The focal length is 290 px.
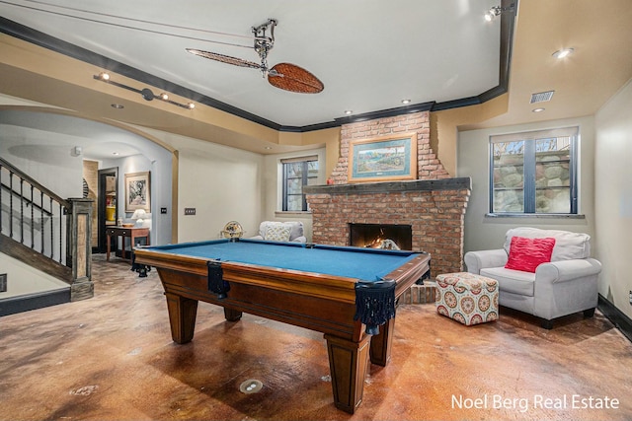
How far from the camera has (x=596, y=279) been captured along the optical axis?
10.00ft

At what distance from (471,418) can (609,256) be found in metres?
2.93

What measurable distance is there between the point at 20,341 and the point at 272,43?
11.1 feet

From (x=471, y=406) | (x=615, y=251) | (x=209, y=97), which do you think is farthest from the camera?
(x=209, y=97)

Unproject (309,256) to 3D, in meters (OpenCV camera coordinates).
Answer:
(-0.05, 0.36, 2.23)

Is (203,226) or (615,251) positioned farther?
(203,226)

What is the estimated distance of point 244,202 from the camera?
6.13 meters

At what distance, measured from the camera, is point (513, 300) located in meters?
3.06

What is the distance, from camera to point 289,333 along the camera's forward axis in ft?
8.68

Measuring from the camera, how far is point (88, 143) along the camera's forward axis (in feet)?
16.6

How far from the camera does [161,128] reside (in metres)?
4.51

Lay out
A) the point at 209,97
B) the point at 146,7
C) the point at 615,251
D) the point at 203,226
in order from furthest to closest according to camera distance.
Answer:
the point at 203,226
the point at 209,97
the point at 615,251
the point at 146,7

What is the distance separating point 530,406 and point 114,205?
338 inches

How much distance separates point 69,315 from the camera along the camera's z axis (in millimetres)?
3119

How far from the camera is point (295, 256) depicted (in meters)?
2.22

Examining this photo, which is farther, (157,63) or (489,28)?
(157,63)

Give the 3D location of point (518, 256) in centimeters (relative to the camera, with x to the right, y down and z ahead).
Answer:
(237, 54, 340)

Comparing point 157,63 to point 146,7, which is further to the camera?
point 157,63

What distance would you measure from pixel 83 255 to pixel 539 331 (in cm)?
515

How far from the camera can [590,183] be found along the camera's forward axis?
3.71 m

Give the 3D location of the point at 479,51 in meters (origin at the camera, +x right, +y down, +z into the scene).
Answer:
(1.64, -1.60, 2.93)

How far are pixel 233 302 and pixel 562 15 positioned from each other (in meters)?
2.77

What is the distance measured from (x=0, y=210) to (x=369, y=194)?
197 inches
